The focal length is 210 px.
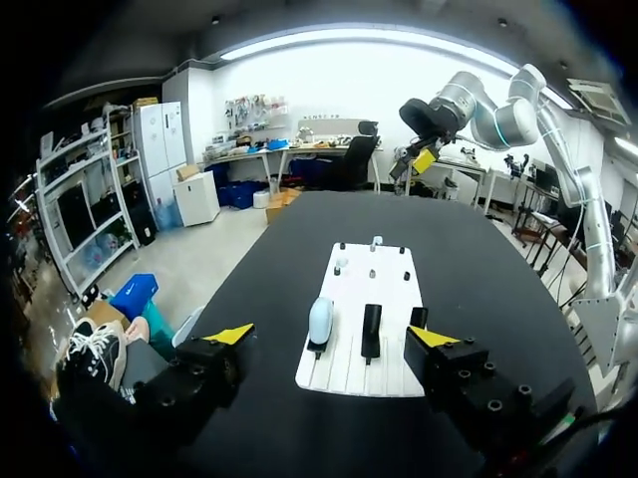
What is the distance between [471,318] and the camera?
26.8cm

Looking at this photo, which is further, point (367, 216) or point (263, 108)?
point (263, 108)

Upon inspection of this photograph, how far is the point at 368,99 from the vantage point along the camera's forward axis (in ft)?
7.746

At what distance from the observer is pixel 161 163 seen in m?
2.063

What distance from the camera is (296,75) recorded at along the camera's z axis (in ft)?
7.486

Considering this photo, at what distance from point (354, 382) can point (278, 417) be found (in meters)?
0.094

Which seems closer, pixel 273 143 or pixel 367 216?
pixel 367 216

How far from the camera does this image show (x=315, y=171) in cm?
234.7

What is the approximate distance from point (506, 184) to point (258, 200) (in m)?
3.955

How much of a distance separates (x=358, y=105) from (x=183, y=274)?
116.46 inches

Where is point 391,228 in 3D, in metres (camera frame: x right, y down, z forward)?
(0.144, -0.056, 0.514)

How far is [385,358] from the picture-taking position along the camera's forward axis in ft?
0.734

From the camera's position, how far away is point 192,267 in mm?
1606

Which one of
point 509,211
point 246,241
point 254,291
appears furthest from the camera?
point 509,211

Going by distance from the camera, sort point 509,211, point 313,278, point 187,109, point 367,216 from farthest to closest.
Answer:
point 509,211 → point 187,109 → point 367,216 → point 313,278

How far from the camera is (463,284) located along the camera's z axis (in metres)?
0.335

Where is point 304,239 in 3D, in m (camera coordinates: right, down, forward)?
(-0.066, -0.026, 0.474)

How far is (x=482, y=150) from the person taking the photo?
6.474 ft

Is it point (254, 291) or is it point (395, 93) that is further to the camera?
point (395, 93)

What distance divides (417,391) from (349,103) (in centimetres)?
318.3

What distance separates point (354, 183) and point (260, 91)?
2307mm

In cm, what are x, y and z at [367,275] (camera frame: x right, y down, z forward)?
(5.8, 4.2, 35.6)

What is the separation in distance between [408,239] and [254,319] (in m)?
0.367
